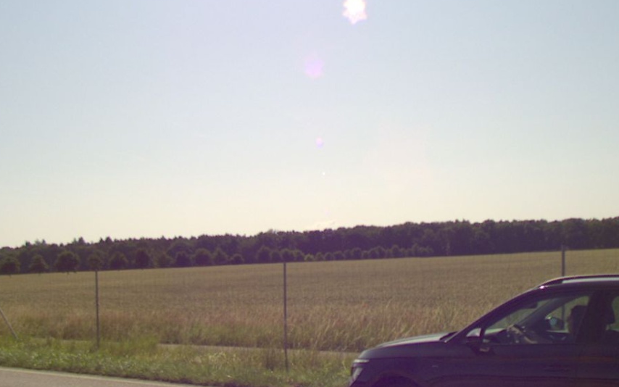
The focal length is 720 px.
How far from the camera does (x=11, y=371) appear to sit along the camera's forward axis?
570 inches

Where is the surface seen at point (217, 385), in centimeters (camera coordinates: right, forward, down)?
(-144, 1104, 288)

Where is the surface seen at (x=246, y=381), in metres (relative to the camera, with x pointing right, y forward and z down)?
(-1.07, 12.12, 3.10)

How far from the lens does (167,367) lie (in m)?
14.5

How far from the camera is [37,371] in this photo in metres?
14.2

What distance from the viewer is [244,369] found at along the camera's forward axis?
1276 centimetres

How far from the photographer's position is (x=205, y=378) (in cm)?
1150

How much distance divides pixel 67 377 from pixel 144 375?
1.81 m

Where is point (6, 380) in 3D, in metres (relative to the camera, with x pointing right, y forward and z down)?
(-6.07, 14.34, 3.62)

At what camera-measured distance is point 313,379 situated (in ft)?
38.6

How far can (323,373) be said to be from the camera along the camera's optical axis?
12.0 m

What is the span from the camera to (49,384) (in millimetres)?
13190

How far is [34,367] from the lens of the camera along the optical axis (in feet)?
47.8
